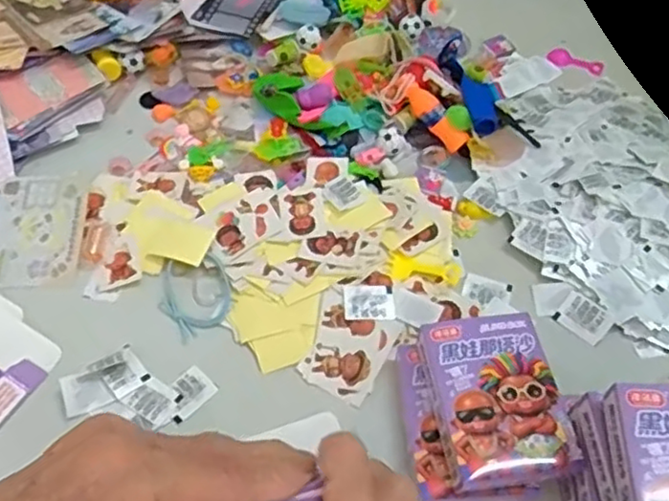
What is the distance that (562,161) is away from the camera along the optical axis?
482 millimetres

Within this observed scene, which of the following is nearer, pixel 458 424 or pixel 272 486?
pixel 272 486

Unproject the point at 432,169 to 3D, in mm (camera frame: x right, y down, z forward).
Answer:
(74, -62, 500)

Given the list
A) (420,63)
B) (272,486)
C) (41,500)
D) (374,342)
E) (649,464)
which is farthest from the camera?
(420,63)

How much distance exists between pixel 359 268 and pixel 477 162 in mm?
136

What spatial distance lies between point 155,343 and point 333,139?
208mm

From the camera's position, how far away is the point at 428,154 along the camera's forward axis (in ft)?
1.679

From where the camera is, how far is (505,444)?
13.31 inches

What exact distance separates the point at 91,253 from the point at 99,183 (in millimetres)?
67

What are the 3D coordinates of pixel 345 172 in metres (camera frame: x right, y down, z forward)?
(0.008, -0.057, 0.478)

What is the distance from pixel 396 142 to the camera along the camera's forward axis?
501 millimetres

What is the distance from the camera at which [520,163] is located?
0.491 m

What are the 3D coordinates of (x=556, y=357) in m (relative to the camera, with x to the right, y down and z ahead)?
(0.143, 0.069, 0.422)

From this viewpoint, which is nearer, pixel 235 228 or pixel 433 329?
pixel 433 329

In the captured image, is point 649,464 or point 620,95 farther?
point 620,95

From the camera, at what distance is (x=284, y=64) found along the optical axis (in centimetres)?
56.2

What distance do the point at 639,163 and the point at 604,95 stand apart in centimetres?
11.2

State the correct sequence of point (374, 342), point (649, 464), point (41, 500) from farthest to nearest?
1. point (374, 342)
2. point (649, 464)
3. point (41, 500)

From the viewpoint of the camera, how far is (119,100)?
0.547 metres

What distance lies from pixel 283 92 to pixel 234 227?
0.130 metres

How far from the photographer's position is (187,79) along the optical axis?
1.827ft

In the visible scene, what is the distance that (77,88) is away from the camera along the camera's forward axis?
526 mm

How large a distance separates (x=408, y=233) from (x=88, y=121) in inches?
10.78
